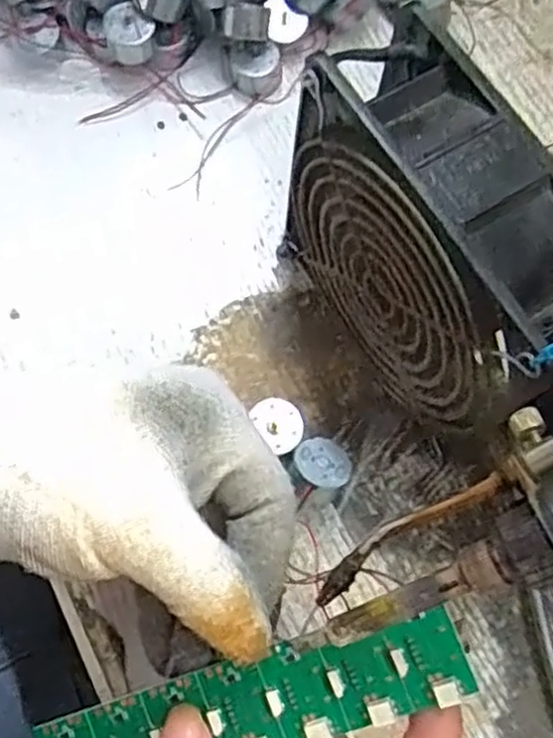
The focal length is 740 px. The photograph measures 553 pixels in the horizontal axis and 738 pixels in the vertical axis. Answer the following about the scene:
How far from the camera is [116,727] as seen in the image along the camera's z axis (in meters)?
0.23

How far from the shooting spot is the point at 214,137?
34.8 centimetres

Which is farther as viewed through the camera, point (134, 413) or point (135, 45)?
point (135, 45)

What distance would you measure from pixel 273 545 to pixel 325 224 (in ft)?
0.39

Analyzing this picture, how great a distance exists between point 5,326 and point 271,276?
0.12m

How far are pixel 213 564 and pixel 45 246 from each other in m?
0.19

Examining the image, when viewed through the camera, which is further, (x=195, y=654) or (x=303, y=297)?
(x=303, y=297)

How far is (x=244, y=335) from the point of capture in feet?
1.06

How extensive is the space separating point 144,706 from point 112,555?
0.06 metres

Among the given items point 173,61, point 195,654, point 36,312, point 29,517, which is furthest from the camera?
point 173,61

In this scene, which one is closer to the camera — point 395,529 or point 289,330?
point 395,529

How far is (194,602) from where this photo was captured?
0.651ft

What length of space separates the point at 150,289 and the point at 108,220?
3.9 centimetres

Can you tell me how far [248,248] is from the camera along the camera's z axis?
335mm

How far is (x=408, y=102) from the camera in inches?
9.00

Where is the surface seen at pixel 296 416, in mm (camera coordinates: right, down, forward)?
(8, 19, 299)

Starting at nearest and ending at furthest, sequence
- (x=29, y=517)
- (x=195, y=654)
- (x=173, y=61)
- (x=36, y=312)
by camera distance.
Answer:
(x=29, y=517) → (x=195, y=654) → (x=36, y=312) → (x=173, y=61)

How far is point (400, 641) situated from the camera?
0.22m

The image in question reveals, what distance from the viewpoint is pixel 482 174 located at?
0.21 meters

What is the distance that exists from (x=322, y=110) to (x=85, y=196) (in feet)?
0.47

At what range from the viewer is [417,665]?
0.21 m

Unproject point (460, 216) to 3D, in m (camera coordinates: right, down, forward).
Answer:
(0.051, -0.042, 0.210)

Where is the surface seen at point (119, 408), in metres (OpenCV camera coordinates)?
(-0.046, 0.012, 0.214)
